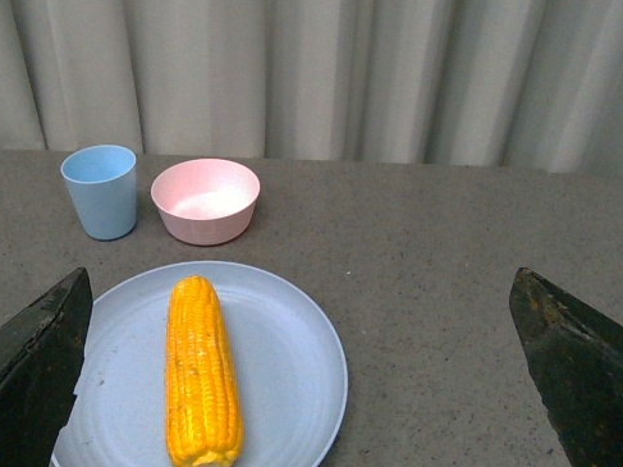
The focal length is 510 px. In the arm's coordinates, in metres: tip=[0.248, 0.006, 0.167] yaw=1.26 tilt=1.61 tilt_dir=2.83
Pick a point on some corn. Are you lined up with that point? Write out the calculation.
Corn: at (200, 371)
Going straight down, the gripper lands: below the picture
Gap right in the picture ≈ -0.047 m
Gap up in the picture ≈ 0.167 m
Picture right, in the arm's axes = (cos(yaw), sin(yaw)) = (cos(1.26), sin(1.26)) = (0.306, 0.952)
Picture up, in the arm's axes = (-sin(yaw), cos(yaw)) = (-0.952, 0.306)
Move = gap right · picture right + gap up · picture up = -0.047 · (0.306, 0.952) + 0.167 · (-0.952, 0.306) = (-0.173, 0.006) m
Target = tip + move = (0.248, 0.006) + (-0.173, 0.006) = (0.075, 0.012) m
Length of the move = √((-0.173)² + 0.006²) = 0.173 m
Lined up (within 0.02 m)? 0.173 ≥ 0.02, so no
